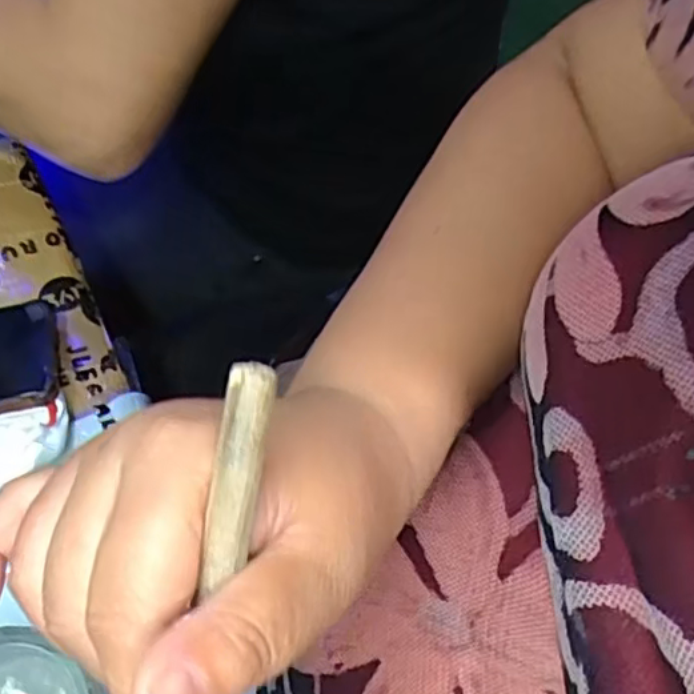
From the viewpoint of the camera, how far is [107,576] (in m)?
0.161

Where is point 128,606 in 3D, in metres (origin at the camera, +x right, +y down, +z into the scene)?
(-0.048, 0.057, 0.157)

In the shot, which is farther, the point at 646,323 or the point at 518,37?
the point at 518,37

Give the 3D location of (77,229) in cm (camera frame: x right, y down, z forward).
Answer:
(-24.3, -10.5, 67.0)

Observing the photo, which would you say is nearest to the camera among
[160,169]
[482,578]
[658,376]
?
[658,376]

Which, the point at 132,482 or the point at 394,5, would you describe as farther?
the point at 394,5

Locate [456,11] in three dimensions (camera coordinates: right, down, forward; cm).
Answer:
(8.4, -26.2, 62.4)

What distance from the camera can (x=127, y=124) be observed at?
1.508ft

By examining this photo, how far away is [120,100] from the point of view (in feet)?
1.466

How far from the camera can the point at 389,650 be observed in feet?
0.845

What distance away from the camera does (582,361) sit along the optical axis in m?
0.214

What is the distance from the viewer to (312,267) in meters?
0.747

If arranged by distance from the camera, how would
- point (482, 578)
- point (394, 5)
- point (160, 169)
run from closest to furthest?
point (482, 578)
point (394, 5)
point (160, 169)

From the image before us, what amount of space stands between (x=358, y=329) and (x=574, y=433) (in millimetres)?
80

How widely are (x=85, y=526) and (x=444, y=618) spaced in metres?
0.130

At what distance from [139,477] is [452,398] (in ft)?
0.356

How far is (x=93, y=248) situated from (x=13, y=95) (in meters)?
0.234

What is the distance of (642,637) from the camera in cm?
17.7

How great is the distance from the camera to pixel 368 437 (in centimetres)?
21.2

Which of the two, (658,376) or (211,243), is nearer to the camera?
(658,376)

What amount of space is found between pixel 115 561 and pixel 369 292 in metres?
0.143

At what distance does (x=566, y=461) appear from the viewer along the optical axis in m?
0.209

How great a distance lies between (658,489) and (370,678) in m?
0.131
